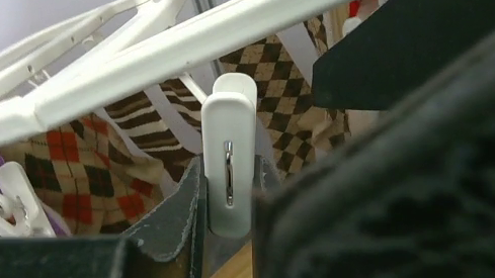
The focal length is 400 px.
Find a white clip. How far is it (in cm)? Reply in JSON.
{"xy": [229, 108], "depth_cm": 11.0}
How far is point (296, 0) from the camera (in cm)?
12.0
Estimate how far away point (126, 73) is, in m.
0.124
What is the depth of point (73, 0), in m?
0.526
